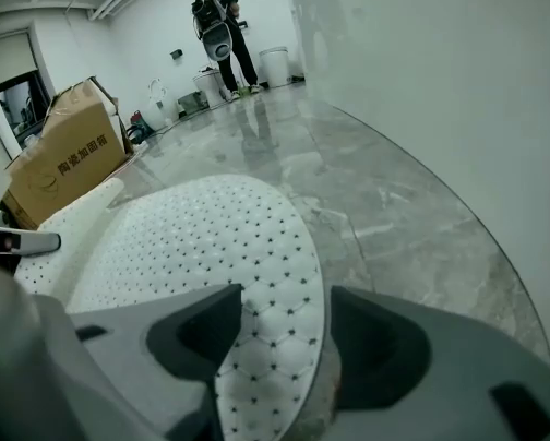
What's the z-distance of the spot at (254,320) from the camera in centimetres? Digits only.
10.6
What's the z-distance of the spot at (415,100) from the camera in centimetres? Digits only.
13.2
What's the z-distance of the spot at (189,215) from the camera in centimetres? Digits only.
20.6
